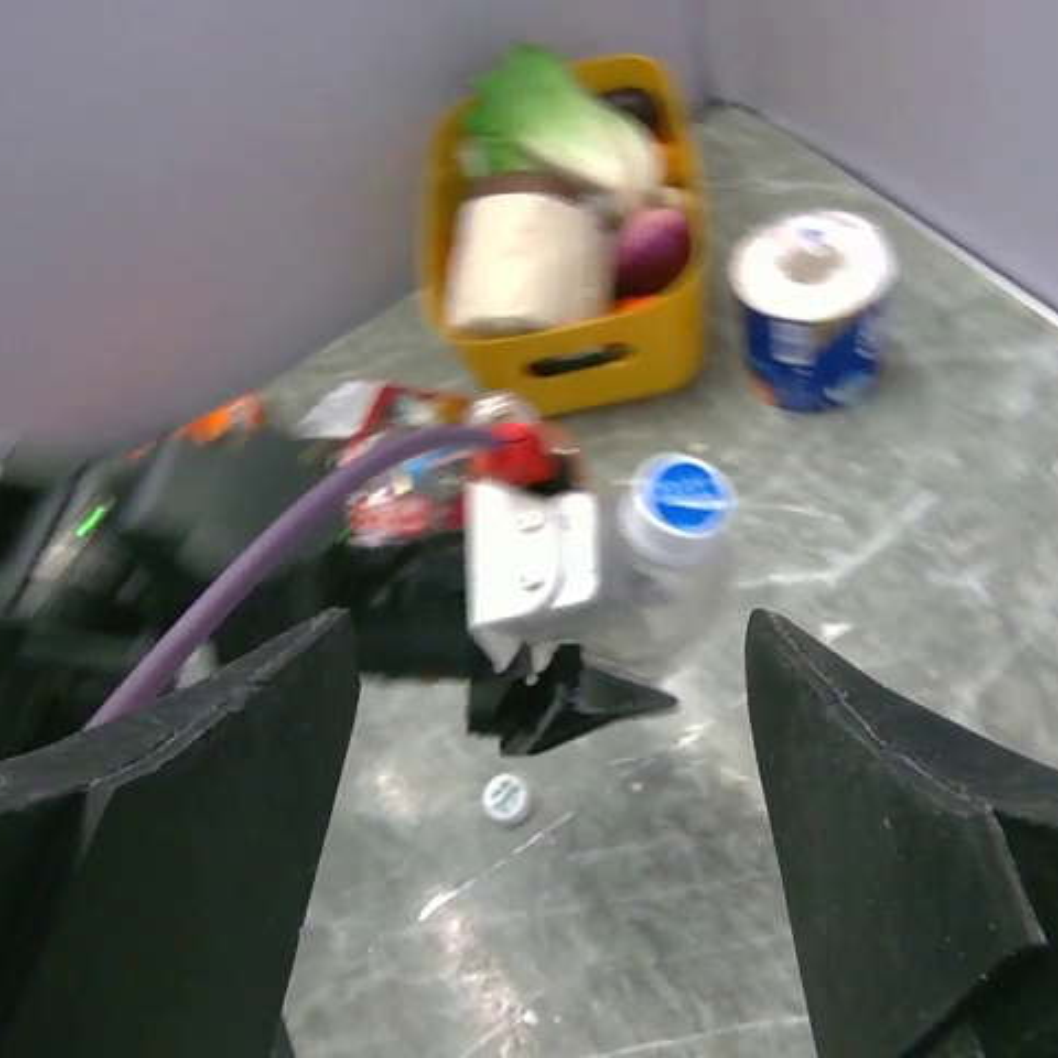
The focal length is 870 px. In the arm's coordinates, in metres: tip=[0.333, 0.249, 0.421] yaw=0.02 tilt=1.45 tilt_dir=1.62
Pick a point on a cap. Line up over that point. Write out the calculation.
Cap: at (677, 508)
Going straight down, the gripper lands at: (737, 940)
Gap right in the image: about 0.014 m, after correcting for the viewing angle (in raw pixels, the point is left of the landing spot)
Gap up in the image: about 0.085 m
Image right, in the arm's axes = (cos(yaw), sin(yaw)) = (cos(0.02), sin(0.02)) = (1.000, 0.020)
Image up, in the arm's axes = (-sin(yaw), cos(yaw)) = (-0.020, 1.000)
Move = gap right * image right + gap up * image up = 0.014 * (1.000, 0.020) + 0.085 * (-0.020, 1.000) = (0.012, 0.085) m
Goal = tip + move = (0.333, 0.249) + (0.012, 0.085) = (0.345, 0.334) m
Distance to move = sqrt(0.012^2 + 0.085^2) = 0.086 m
Lined up already (within 0.02 m)? 0.086 >= 0.02, so no
